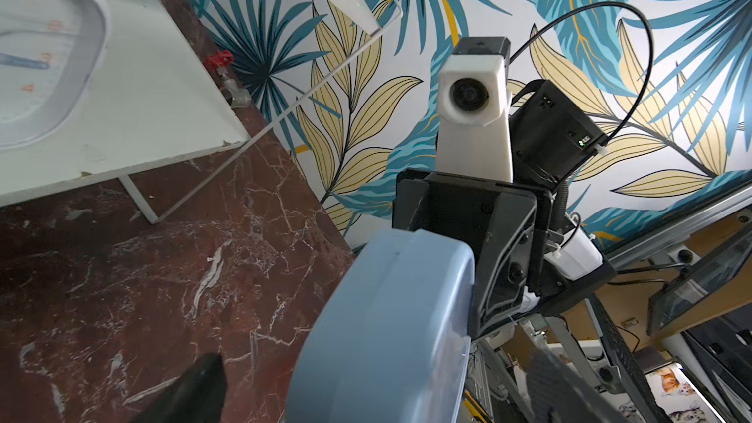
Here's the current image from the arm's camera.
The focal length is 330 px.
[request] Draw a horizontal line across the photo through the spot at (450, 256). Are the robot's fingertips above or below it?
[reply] The robot's fingertips appear below the spot at (450, 256) in the photo.
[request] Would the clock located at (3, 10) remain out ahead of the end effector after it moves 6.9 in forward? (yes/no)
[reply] No.
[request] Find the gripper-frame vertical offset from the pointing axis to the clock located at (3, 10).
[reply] Move the gripper 83 mm up.
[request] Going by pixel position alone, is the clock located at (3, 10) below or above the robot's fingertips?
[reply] In the image, the clock located at (3, 10) is above the robot's fingertips.
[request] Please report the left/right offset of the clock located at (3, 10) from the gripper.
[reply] Roughly 144 mm left.
